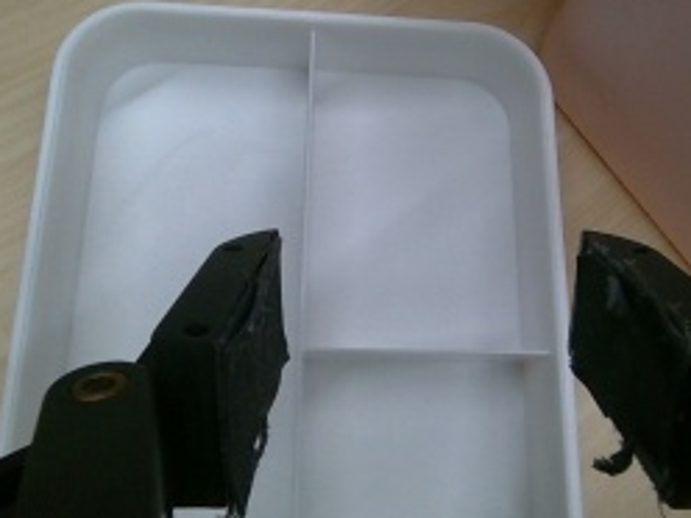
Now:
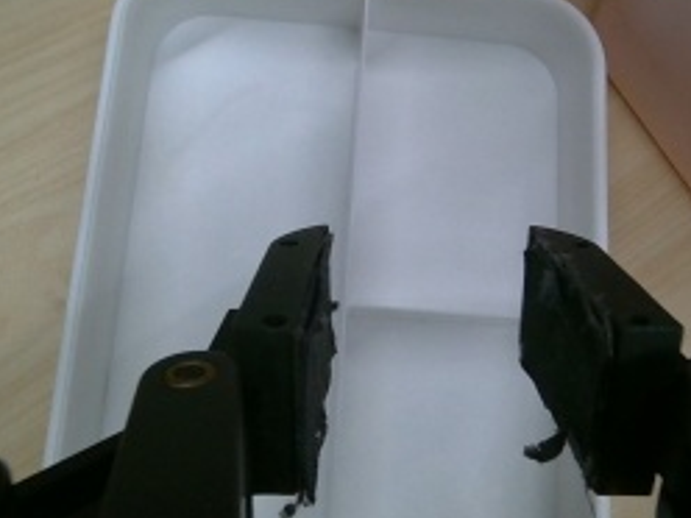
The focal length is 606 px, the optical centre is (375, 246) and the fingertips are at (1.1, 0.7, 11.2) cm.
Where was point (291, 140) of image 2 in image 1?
[242, 184]
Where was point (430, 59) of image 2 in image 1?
[381, 98]
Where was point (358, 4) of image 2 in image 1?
[305, 45]
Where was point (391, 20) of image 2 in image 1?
[340, 61]
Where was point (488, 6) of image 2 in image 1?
[435, 43]
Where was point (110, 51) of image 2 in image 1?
[51, 101]
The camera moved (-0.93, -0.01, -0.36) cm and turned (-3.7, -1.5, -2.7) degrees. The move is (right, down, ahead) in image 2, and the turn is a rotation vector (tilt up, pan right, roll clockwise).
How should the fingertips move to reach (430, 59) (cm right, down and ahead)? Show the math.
Same point in image 1: (381, 98)
Lens distortion: small
Without the rotation = (381, 98) rotated by (3.7, 1.5, 2.7) degrees = (405, 57)
Parallax in x = 405 - 430 = -25 px
Pixels from centre = 405 - 375 = 30 px
Depth = (focal length · move right - pixels from centre · move ahead) / parallax = (606 · (-0.93) - 30 · (-0.36)) / (-25) = (-563.58 - (-10.8)) / (-25) = -552.78 / (-25) = 22.1 cm
Right of the camera = (x - centre x) · depth / focal length = (430 - 375) · 22.1 / 606 = 2.0 cm
Down from the camera = (y - centre y) · depth / focal length = (59 - 246) · 22.1 / 606 = -6.8 cm
From the fingertips = (right, down, depth) - fingertips = (2.0, -6.8, 22.1) - (1.1, 0.7, 11.2) = (0.9, -7.5, 10.9) cm
Would the fingertips close on that exact spot? no
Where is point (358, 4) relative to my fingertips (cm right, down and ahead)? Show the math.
Same point in image 1: (305, 45)
Lens distortion: small
Without the rotation = (305, 45) rotated by (3.7, 1.5, 2.7) degrees = (330, -2)
Parallax in x = 330 - 358 = -28 px
Pixels from centre = 330 - 375 = -45 px
Depth = (focal length · move right - pixels from centre · move ahead) / parallax = (606 · (-0.93) - (-45) · (-0.36)) / (-28) = (-563.58 - 16.2) / (-28) = -579.78 / (-28) = 20.7 cm
Right of the camera = (x - centre x) · depth / focal length = (358 - 375) · 20.7 / 606 = -0.6 cm
Down from the camera = (y - centre y) · depth / focal length = (4 - 246) · 20.7 / 606 = -8.3 cm
From the fingertips = (right, down, depth) - fingertips = (-0.6, -8.3, 20.7) - (1.1, 0.7, 11.2) = (-1.7, -9.0, 9.5) cm
Would the fingertips close on that exact spot? no
